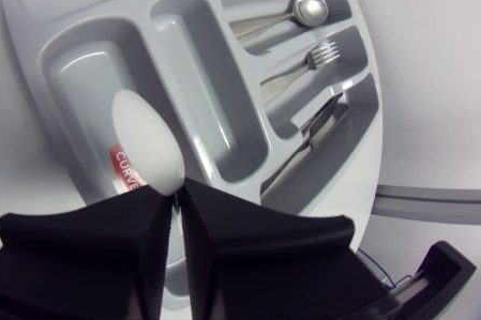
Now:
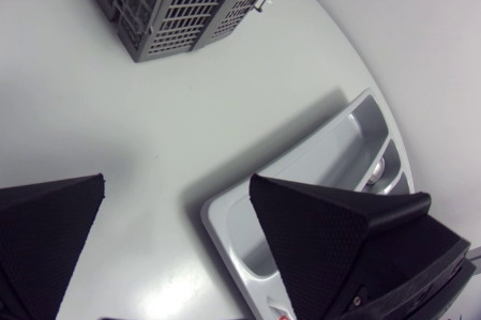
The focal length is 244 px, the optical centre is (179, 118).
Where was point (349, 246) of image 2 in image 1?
on the gripper
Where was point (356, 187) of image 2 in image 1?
out of view
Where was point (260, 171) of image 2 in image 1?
out of view
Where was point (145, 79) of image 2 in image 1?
out of view
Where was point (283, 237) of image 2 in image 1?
on the gripper
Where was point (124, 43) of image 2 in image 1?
out of view
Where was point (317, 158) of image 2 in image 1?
out of view
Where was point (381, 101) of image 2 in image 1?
out of view
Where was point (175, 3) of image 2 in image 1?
out of view
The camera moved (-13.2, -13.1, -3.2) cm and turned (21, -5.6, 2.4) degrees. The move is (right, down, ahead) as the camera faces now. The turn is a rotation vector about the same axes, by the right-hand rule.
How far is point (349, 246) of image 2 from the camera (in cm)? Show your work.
Match in image 1: it moves with the camera, so can't triangulate
Estimated depth ≈ 4.4 cm
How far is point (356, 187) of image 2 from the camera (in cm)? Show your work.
Match in image 1: out of view, so can't triangulate
Estimated depth ≈ 21.4 cm
